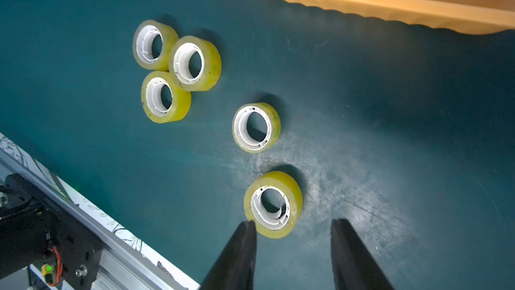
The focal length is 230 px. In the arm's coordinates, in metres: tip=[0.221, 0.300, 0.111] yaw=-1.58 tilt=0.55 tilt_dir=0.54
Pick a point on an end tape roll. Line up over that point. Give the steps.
End tape roll: pixel (161, 114)
Where the gripper would land: (325, 177)
Gap right in the picture ≈ -0.159 m
Gap up in the picture ≈ 0.049 m
Picture right, in the arm's axes = (cos(yaw), sin(yaw)) = (cos(-1.58), sin(-1.58)) = (-0.009, -1.000)
Picture up, in the arm's axes = (-sin(yaw), cos(yaw)) = (1.000, -0.009)
Move = gap right * picture right + gap up * picture up = -0.159 * (-0.009, -1.000) + 0.049 * (1.000, -0.009) = (0.050, 0.159) m
Target = tip + move = (0.221, 0.300) + (0.050, 0.159) = (0.271, 0.459) m
Length of the move = sqrt(0.050^2 + 0.159^2) = 0.167 m
Lined up already (within 0.02 m)? 0.167 >= 0.02, so no
